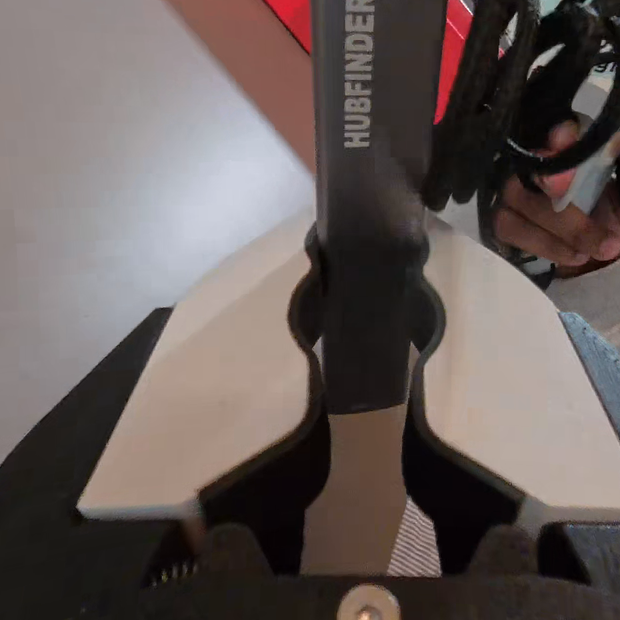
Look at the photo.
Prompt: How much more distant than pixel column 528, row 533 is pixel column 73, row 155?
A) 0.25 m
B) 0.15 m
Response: B

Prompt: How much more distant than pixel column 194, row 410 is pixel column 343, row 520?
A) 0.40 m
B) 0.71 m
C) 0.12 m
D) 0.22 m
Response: C

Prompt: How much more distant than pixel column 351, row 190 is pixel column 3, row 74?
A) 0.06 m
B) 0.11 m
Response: B

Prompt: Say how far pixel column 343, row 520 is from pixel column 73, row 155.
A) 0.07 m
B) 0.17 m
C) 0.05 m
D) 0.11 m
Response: B

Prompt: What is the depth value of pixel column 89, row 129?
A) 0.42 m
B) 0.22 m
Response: B

